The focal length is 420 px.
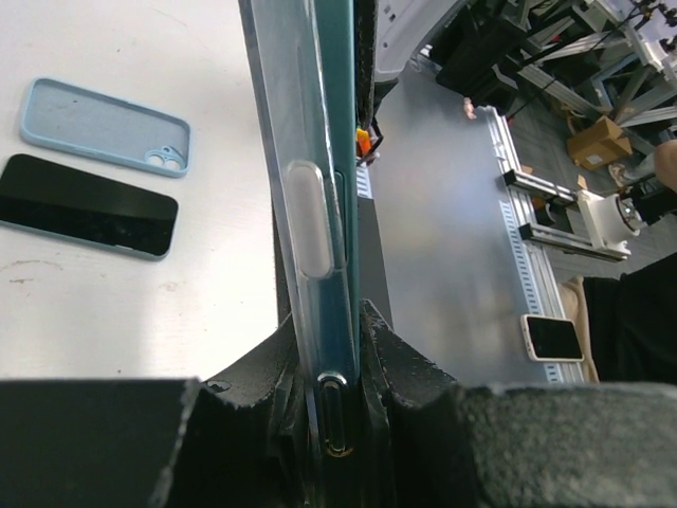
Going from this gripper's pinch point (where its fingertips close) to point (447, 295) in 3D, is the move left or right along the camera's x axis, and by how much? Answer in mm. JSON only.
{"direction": "right", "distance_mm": 165}

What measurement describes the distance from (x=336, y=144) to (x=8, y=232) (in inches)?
15.50

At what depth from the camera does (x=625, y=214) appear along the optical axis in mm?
893

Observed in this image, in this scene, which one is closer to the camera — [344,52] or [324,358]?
[344,52]

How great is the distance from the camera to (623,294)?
2.773 feet

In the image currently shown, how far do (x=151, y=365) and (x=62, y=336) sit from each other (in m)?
0.075

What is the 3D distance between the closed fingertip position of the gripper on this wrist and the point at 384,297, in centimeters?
41.1

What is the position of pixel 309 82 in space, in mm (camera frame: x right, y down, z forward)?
(-5, -27, 63)

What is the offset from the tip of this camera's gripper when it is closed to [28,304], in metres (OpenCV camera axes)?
(-0.255, 0.020, 0.187)

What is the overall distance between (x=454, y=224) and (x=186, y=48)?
477 mm

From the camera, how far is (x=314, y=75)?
0.207ft

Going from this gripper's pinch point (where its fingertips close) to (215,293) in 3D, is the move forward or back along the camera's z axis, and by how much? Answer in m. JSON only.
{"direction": "forward", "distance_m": 0.278}

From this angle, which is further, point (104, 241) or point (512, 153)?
point (512, 153)

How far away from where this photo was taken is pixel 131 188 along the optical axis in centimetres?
41.0

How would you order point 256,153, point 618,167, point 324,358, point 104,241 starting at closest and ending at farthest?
point 324,358 < point 104,241 < point 256,153 < point 618,167

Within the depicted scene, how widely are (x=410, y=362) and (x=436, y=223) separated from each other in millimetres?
610

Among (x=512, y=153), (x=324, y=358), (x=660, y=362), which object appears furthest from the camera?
(x=512, y=153)

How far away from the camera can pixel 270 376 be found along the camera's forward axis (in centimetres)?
8.0

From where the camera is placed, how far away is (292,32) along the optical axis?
6.1 centimetres

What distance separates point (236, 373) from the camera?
81mm

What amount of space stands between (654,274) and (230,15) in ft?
2.923

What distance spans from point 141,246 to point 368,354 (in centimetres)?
36.4

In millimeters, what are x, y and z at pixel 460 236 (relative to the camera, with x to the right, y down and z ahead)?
(206, -36, 701)

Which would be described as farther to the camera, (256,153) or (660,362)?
(660,362)

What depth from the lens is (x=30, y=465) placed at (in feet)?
0.098

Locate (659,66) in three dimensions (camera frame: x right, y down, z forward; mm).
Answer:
(1796, -1073, 2298)

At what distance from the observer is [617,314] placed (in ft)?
2.762
